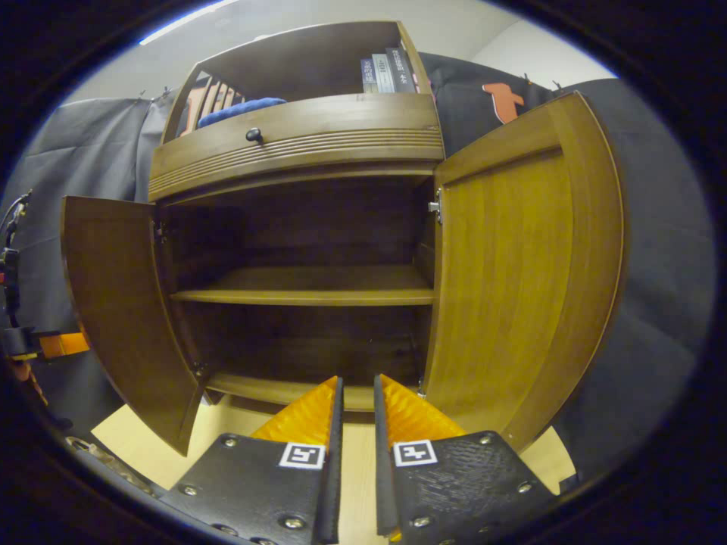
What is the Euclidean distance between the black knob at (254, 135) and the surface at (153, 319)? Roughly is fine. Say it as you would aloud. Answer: four hundred fourteen millimetres
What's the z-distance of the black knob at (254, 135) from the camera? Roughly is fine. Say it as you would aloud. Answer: two hundred eighty-eight millimetres
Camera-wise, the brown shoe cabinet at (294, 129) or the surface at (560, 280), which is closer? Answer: the surface at (560, 280)
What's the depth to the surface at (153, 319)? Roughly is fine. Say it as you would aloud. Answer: three hundred twenty-five millimetres
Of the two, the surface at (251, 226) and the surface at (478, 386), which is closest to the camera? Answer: the surface at (478, 386)
